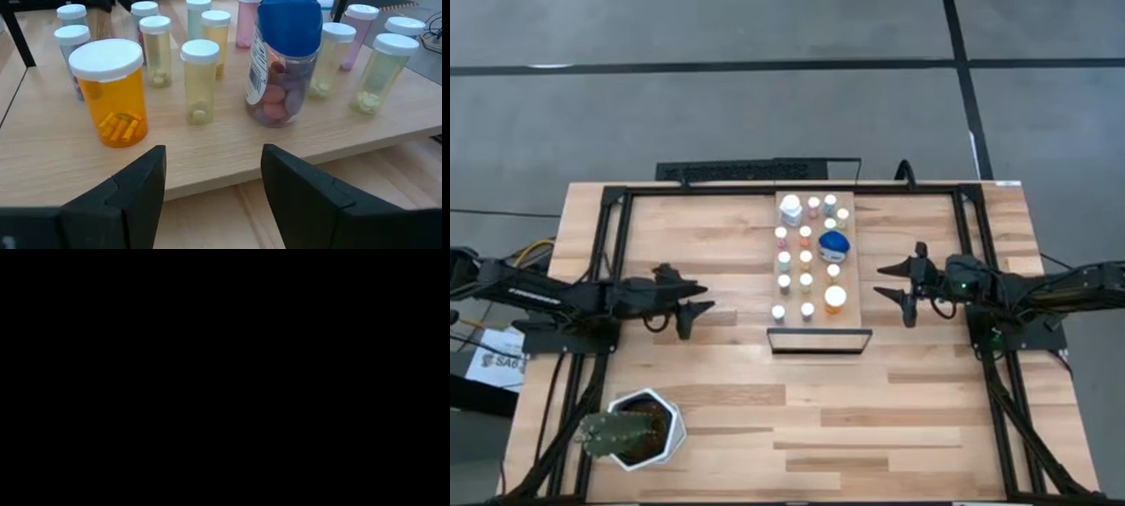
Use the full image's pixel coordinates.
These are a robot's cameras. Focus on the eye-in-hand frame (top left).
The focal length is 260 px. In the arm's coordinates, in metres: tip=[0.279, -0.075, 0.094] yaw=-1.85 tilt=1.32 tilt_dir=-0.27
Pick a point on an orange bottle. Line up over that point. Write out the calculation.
Orange bottle: pixel (112, 92)
Going straight down, the gripper lands at: (211, 234)
Offset right in the image ~ -0.060 m
Offset up in the image ~ 0.062 m
Image right, in the arm's axes = (cos(yaw), sin(yaw)) = (cos(-1.85), sin(-1.85)) = (-0.276, -0.961)
Image up, in the arm's axes = (-sin(yaw), cos(yaw)) = (0.961, -0.276)
Move = offset right * image right + offset up * image up = -0.060 * (-0.276, -0.961) + 0.062 * (0.961, -0.276) = (0.076, 0.041) m
Target = tip + move = (0.279, -0.075) + (0.076, 0.041) = (0.355, -0.034) m
Length of the move = sqrt(0.076**2 + 0.041**2) = 0.086 m
Lined up to begin with (within 0.02 m)? 0.086 >= 0.02, so no
